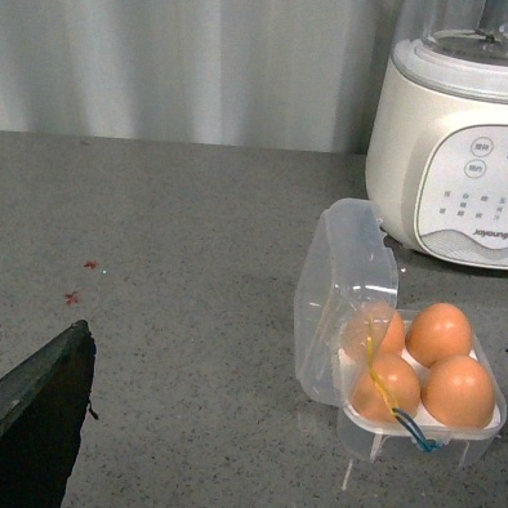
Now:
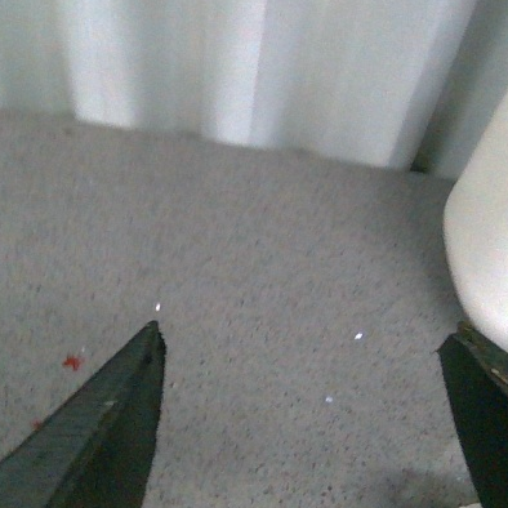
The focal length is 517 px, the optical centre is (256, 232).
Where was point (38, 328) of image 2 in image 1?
[65, 248]
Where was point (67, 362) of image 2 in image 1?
[87, 265]
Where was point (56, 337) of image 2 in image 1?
[78, 252]
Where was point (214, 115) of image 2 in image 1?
[193, 122]
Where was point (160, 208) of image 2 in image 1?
[153, 183]
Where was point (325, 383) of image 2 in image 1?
[273, 270]
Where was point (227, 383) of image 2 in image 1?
[200, 271]
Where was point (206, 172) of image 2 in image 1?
[189, 162]
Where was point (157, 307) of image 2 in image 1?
[150, 235]
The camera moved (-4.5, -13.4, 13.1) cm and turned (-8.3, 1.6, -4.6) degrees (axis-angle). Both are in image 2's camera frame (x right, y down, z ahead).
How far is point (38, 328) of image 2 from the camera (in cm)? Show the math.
Match in image 1: (65, 248)
Lens distortion: small
Without the rotation = (65, 248) rotated by (8.3, -1.6, 4.6) degrees = (49, 156)
Shift in y = 156 - 328 = -172 px
Pixels from centre = 156 - 232 = -76 px
Depth = (focal length * move down - pixels from centre * move ahead) / shift = (517 * (-13.4) - (-76) * 13.1) / (-172) = (-6927.8 - (-995.6)) / (-172) = -5932.2 / (-172) = 34.5 cm
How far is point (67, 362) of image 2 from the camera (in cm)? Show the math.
Match in image 1: (87, 265)
Lens distortion: small
Without the rotation = (87, 265) rotated by (8.3, -1.6, 4.6) degrees = (71, 176)
Shift in y = 176 - 362 = -186 px
Pixels from centre = 176 - 232 = -56 px
Depth = (focal length * move down - pixels from centre * move ahead) / shift = (517 * (-13.4) - (-56) * 13.1) / (-186) = (-6927.8 - (-733.6)) / (-186) = -6194.2 / (-186) = 33.3 cm
